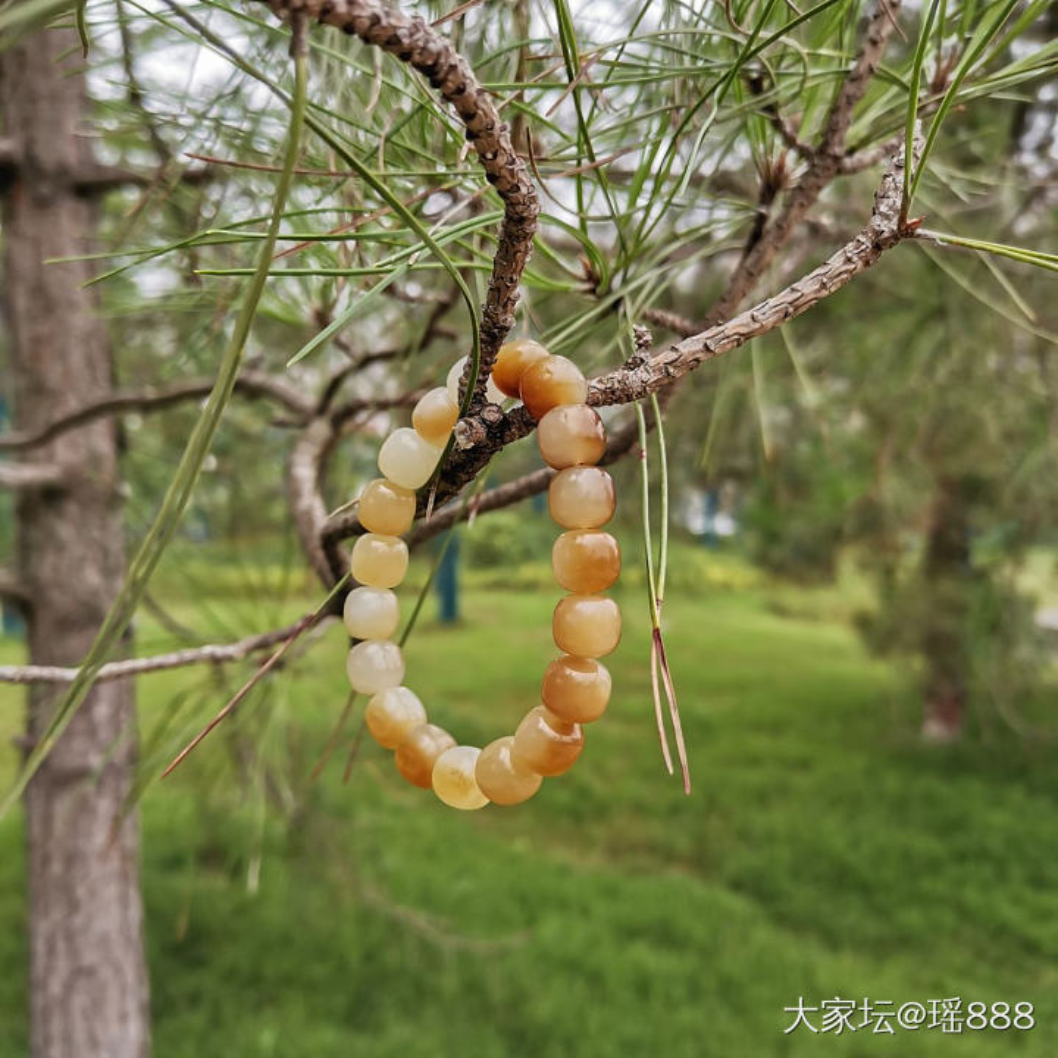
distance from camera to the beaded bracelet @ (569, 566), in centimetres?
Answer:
22 cm
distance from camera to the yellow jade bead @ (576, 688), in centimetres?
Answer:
22 cm
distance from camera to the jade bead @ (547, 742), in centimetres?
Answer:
22 cm
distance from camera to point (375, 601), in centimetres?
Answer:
24 cm
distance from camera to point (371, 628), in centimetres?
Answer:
25 cm
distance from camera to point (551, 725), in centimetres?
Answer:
22 cm
